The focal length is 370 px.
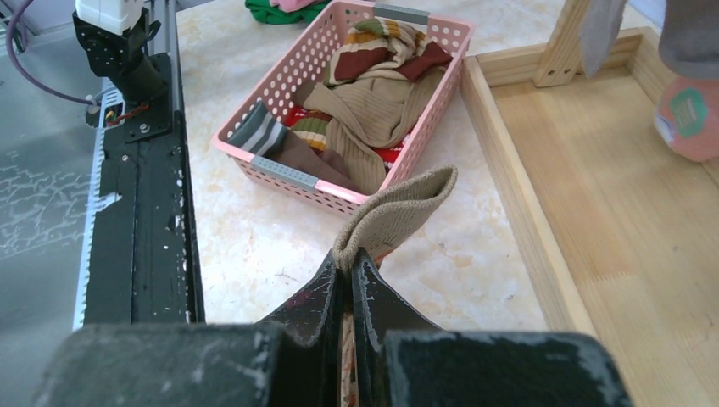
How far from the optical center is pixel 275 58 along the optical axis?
1.977ft

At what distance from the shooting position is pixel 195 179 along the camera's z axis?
0.49 meters

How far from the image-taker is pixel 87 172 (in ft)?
1.68

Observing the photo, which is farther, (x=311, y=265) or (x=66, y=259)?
(x=66, y=259)

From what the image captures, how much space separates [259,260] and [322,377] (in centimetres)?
38.4

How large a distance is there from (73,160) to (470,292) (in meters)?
0.57

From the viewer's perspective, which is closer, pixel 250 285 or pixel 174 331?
pixel 174 331

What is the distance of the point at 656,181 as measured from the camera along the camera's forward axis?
0.40 metres

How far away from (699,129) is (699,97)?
0.107 feet

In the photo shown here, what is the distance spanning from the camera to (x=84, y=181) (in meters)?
0.50

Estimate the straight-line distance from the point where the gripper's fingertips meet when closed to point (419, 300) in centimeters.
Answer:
24.2

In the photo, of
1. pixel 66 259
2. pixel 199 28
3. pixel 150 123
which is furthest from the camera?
pixel 199 28

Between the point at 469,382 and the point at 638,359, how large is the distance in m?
0.39

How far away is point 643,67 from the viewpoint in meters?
0.46

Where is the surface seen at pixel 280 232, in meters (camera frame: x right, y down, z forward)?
(-0.093, 0.031, 0.430)

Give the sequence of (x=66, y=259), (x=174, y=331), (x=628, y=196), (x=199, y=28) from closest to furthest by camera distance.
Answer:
(x=174, y=331), (x=628, y=196), (x=66, y=259), (x=199, y=28)

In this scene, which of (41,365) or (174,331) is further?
(41,365)

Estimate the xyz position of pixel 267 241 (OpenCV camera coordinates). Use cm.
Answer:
(-10.7, 4.1, 42.6)

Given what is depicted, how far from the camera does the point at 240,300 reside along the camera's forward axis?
15.49 inches

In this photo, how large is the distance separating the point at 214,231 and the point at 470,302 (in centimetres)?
30.3

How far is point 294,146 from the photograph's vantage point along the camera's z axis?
1.455 ft

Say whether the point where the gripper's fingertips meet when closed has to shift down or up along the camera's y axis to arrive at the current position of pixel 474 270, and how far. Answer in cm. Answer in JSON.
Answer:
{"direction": "down", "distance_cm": 4.7}

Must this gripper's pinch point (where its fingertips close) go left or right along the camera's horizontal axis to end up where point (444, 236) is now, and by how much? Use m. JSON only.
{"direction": "right", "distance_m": 0.097}

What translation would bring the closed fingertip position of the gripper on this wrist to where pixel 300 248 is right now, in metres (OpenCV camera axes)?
(-0.063, 0.027, 0.267)

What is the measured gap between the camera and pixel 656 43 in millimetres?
438

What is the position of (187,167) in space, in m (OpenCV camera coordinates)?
(-0.242, -0.054, 0.514)

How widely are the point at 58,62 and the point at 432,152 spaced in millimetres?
707
